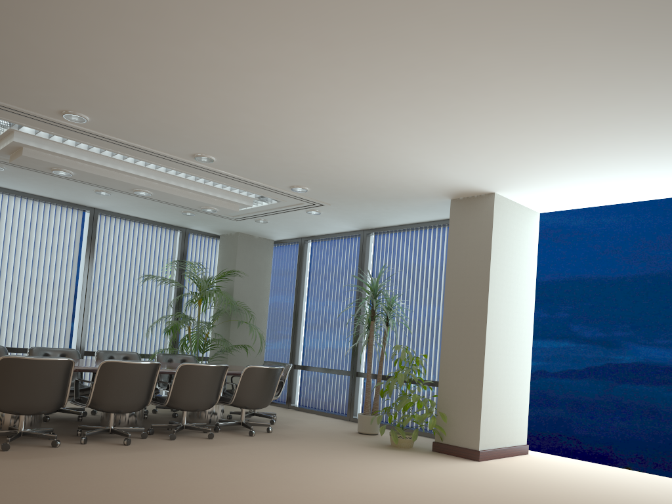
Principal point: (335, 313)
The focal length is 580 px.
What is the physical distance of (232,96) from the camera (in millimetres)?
4542

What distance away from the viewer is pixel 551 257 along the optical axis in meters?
31.1

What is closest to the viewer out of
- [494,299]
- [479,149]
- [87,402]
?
[479,149]

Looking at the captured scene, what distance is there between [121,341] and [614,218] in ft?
91.8

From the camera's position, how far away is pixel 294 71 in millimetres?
4034

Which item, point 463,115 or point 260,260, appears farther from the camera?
point 260,260

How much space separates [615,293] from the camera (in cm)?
2992

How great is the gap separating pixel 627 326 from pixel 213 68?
3003cm

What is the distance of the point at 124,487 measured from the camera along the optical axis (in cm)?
427

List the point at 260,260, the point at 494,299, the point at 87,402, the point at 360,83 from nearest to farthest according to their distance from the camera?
the point at 360,83 < the point at 87,402 < the point at 494,299 < the point at 260,260

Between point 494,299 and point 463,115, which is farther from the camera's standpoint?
point 494,299

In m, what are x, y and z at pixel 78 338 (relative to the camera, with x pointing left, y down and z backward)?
(4.01, 0.39, -9.00)

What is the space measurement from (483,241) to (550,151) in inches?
63.2

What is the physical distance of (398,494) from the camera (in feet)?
15.3

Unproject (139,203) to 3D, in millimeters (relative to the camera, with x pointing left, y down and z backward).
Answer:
(2921, -1632, -8599)

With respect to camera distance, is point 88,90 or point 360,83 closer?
point 360,83

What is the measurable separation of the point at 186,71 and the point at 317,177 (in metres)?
2.55

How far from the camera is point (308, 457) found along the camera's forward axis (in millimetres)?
5943

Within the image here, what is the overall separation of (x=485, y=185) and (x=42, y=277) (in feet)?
21.7

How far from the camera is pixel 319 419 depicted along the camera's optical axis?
29.8ft

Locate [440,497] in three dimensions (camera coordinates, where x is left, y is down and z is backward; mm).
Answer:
(-840, 1488, -4674)

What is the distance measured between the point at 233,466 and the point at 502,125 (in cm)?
374

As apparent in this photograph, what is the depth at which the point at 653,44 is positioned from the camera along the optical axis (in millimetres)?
3362
